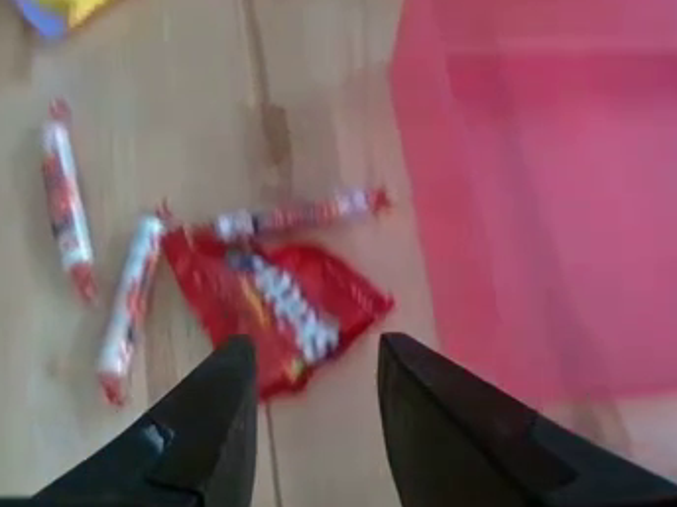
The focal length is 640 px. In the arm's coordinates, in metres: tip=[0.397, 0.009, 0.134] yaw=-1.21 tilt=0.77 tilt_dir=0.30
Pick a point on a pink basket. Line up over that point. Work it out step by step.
Pink basket: at (650, 166)
Spot straight below the gripper: (279, 459)
Error right in the picture: about 0.174 m
Error up in the picture: about 0.133 m
Picture right, in the arm's axes = (cos(yaw), sin(yaw)) = (cos(-1.21), sin(-1.21)) = (0.353, -0.936)
Picture up, in the arm's axes = (-sin(yaw), cos(yaw)) = (0.936, 0.353)
Move = error right * picture right + error up * picture up = 0.174 * (0.353, -0.936) + 0.133 * (0.936, 0.353) = (0.186, -0.116) m
Target = tip + move = (0.397, 0.009) + (0.186, -0.116) = (0.583, -0.107) m
Distance to move = sqrt(0.186^2 + (-0.116)^2) = 0.219 m
Lined up before the move (within 0.02 m)? 0.219 >= 0.02, so no
